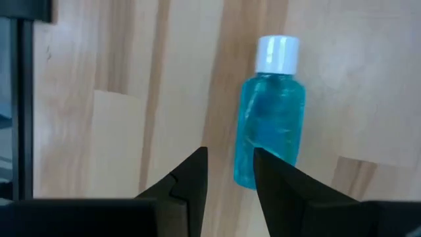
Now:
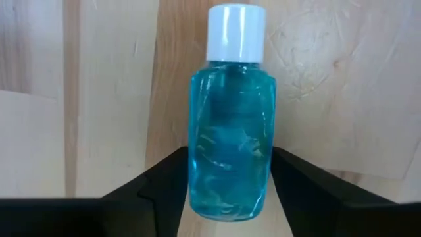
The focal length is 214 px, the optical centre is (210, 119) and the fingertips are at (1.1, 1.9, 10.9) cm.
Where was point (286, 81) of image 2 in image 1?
[313, 87]
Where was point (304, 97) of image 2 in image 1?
[327, 98]
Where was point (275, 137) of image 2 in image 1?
[303, 130]
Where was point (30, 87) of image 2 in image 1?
[126, 90]
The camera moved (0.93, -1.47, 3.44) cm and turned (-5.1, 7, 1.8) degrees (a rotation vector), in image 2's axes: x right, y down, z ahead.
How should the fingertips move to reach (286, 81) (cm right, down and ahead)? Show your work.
Same point in image 1: (313, 87)
Lens distortion: small
Corrected for the turn = (313, 87) rotated by (5.1, -7, -1.8) degrees = (283, 67)
Disparity in y = 67 − 81 = -14 px
Pixels from centre = 67 − 119 = -52 px
Depth = (focal length × move down − pixels from centre × move ahead) ÷ disparity = (214 × (-1.47) − (-52) × 3.44) ÷ (-14) = (-314.58 − (-178.88)) ÷ (-14) = -135.7 ÷ (-14) = 9.7 cm
Right of the camera = (x − centre x) × depth ÷ focal length = (286 − 210) × 9.7 ÷ 214 = 3.4 cm
Down from the camera = (y − centre y) × depth ÷ focal length = (81 − 119) × 9.7 ÷ 214 = -1.7 cm
Offset = (right, down, depth) − fingertips = (3.4, -1.7, 9.7) − (1.1, 1.9, 10.9) = (2.3, -3.6, -1.2) cm
Between the fingers? no
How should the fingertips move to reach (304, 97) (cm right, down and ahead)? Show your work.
Same point in image 1: (327, 98)
Lens distortion: small
Corrected for the turn = (327, 98) rotated by (5.1, -7, -1.8) degrees = (295, 77)
Disparity in y = 77 − 97 = -20 px
Pixels from centre = 77 − 119 = -42 px
Depth = (focal length × move down − pixels from centre × move ahead) ÷ disparity = (214 × (-1.47) − (-42) × 3.44) ÷ (-20) = (-314.58 − (-144.48)) ÷ (-20) = -170.1 ÷ (-20) = 8.5 cm
Right of the camera = (x − centre x) × depth ÷ focal length = (304 − 210) × 8.5 ÷ 214 = 3.7 cm
Down from the camera = (y − centre y) × depth ÷ focal length = (97 − 119) × 8.5 ÷ 214 = -0.9 cm
Offset = (right, down, depth) − fingertips = (3.7, -0.9, 8.5) − (1.1, 1.9, 10.9) = (2.6, -2.8, -2.4) cm
Between the fingers? no
